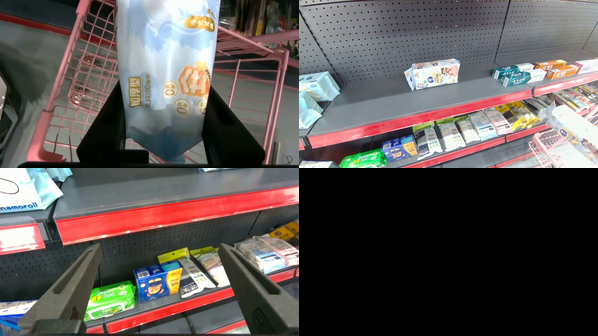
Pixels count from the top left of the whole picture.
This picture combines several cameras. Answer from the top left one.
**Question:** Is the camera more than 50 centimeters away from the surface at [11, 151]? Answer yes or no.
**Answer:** Yes.

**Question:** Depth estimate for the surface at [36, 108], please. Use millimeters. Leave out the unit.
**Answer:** 819

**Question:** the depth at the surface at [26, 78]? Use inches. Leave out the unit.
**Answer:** 31.1

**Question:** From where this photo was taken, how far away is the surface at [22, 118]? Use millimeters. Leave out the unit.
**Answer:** 799

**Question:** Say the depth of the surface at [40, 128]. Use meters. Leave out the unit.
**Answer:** 0.215

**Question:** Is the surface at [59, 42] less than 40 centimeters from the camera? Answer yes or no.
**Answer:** No.

